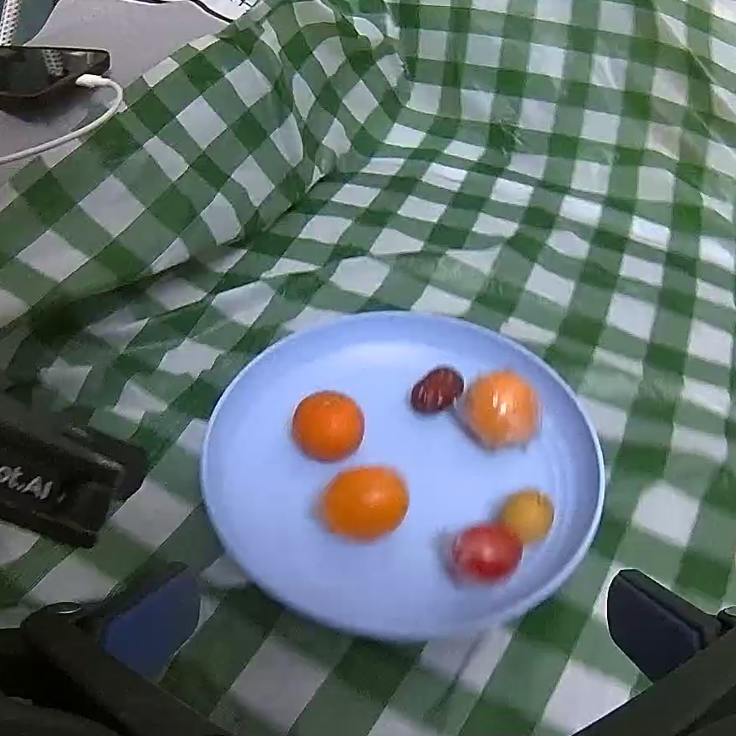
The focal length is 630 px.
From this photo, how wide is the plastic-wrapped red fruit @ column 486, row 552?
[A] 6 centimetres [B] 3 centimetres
B

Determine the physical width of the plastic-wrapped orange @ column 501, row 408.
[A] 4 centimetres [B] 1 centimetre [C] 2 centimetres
A

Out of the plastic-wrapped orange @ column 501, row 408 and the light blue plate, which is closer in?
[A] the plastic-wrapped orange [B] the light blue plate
B

